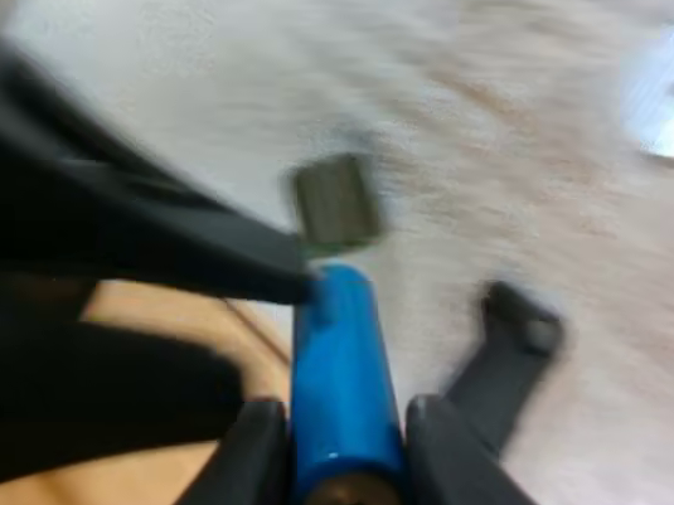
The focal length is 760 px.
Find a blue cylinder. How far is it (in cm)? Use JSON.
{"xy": [345, 431], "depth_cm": 10.0}
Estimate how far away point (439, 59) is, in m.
0.359
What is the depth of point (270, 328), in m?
0.405
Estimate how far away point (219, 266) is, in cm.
13.6
